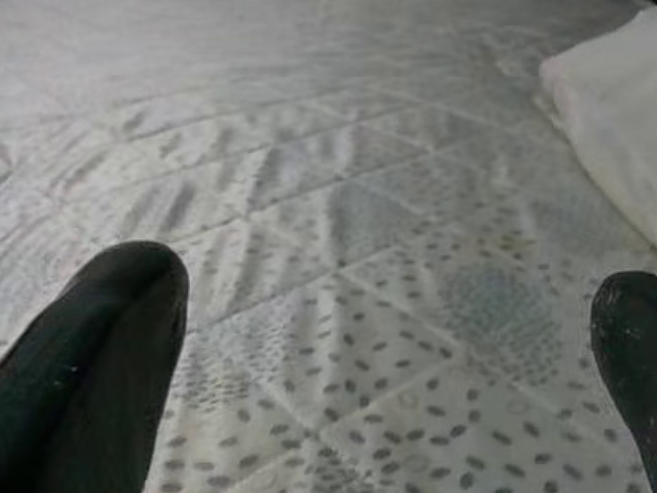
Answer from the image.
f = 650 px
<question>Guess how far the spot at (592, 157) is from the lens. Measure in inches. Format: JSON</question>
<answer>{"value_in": 20}</answer>
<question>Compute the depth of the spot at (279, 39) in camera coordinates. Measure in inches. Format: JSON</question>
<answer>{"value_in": 36}</answer>
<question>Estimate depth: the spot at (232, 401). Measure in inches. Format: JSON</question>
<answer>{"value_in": 12}</answer>
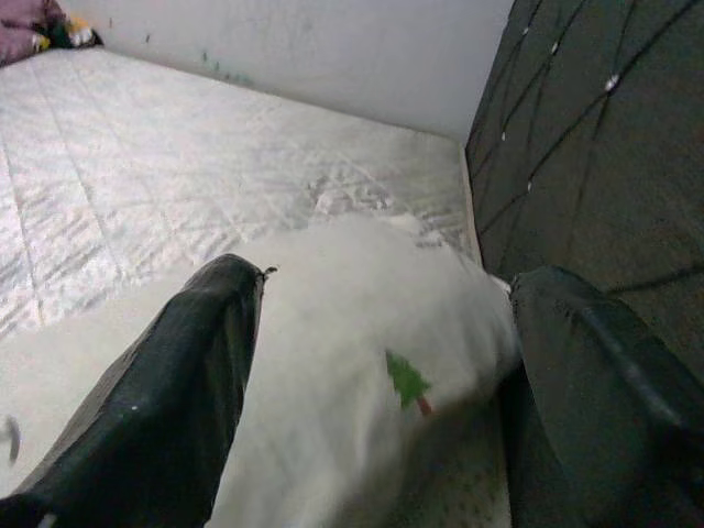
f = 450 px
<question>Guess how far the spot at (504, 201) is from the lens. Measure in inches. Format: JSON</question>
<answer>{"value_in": 29}</answer>
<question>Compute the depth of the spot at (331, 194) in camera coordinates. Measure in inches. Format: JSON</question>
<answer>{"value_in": 36}</answer>
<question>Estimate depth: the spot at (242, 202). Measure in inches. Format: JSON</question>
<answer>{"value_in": 32}</answer>
